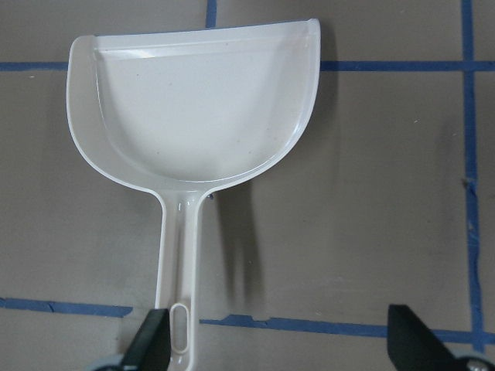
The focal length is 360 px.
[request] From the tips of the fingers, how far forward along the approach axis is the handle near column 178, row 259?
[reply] 3.8 in
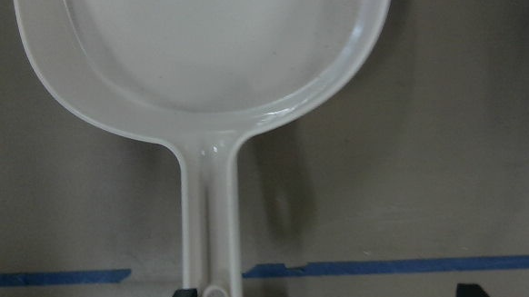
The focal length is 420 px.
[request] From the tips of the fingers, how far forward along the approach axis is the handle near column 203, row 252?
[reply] 3.0 in
